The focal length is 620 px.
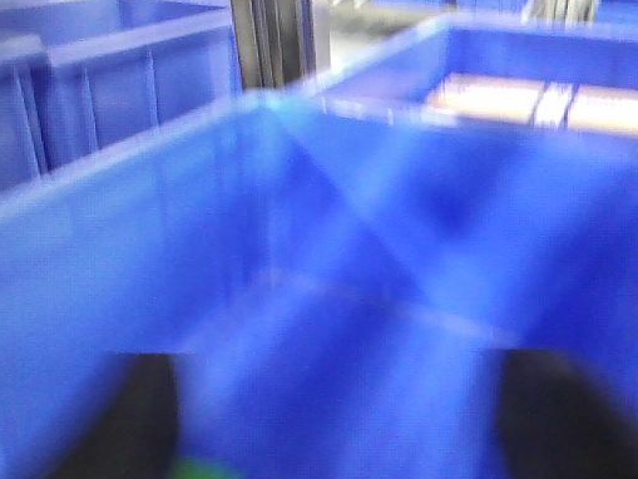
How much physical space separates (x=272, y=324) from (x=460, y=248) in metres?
0.156

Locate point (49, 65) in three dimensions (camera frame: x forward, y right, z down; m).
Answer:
(0.576, -0.246, -0.159)

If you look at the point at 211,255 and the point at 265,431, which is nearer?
the point at 265,431

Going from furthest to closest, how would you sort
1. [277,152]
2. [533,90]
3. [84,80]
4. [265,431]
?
1. [533,90]
2. [84,80]
3. [277,152]
4. [265,431]

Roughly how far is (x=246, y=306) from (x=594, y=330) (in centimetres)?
26.1

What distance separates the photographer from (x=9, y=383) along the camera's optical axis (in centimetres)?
32.3

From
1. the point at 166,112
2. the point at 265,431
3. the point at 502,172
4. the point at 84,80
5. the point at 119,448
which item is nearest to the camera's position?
the point at 119,448

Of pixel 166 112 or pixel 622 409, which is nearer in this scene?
pixel 622 409

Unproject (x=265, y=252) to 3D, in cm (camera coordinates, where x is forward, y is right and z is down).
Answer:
(52.9, -4.6, 1.1)

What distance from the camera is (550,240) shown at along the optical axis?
43.5 centimetres

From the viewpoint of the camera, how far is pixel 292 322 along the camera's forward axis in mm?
489

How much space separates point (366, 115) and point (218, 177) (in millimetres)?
118

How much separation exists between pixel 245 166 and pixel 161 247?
10.5cm

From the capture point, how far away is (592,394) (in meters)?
0.093

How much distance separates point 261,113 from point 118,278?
177mm

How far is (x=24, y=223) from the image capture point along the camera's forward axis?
1.018 feet

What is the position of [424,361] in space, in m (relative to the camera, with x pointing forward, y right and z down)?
(0.448, 0.076, 0.088)

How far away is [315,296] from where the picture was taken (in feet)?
1.705

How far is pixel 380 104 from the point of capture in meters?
0.682

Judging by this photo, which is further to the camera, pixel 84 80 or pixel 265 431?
pixel 84 80

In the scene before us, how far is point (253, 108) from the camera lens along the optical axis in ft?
1.568

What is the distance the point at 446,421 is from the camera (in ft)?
1.317

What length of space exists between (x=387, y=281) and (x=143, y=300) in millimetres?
197
